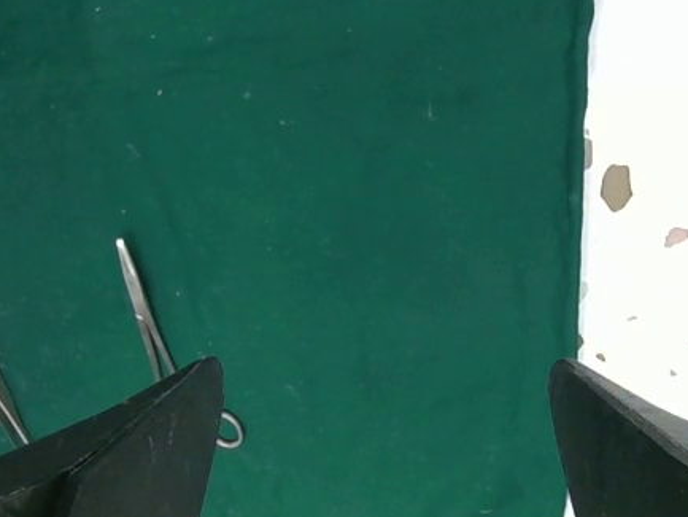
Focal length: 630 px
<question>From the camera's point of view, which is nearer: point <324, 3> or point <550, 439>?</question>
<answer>Point <324, 3></answer>
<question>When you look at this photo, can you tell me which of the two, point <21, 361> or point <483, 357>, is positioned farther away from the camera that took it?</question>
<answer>Point <21, 361></answer>
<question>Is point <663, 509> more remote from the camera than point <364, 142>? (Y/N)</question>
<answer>N</answer>
